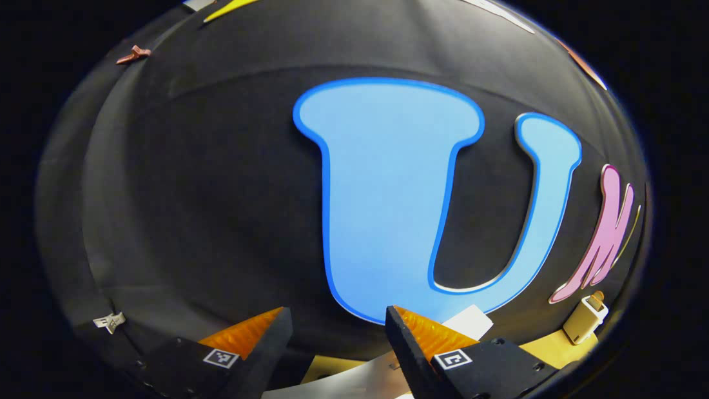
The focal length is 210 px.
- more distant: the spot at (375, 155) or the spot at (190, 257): The spot at (190, 257).
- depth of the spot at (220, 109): 171 millimeters.
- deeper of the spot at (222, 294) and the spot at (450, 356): The spot at (222, 294).
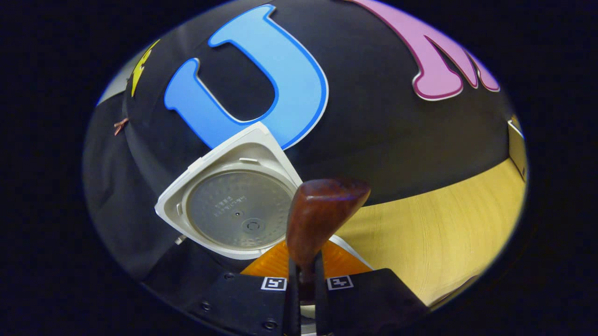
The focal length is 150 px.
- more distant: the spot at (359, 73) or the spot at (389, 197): The spot at (389, 197).
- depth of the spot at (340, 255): 93 millimeters.
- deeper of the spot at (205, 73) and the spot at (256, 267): The spot at (205, 73).
